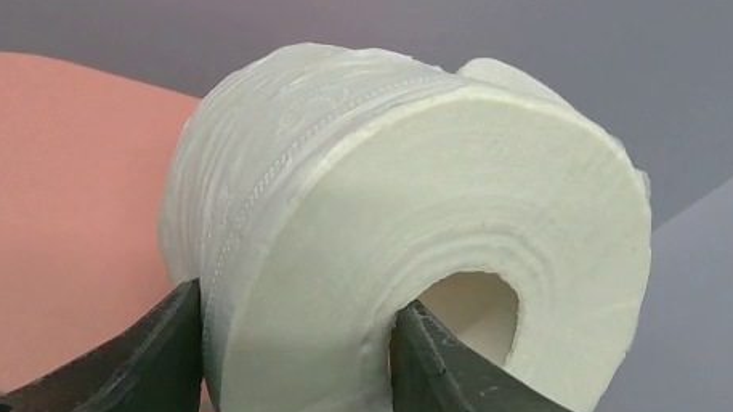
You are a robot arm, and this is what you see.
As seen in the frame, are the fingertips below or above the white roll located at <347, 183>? Below.
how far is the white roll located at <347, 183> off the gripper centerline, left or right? 0.4 in to the right.
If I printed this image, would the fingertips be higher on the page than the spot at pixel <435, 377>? Yes.
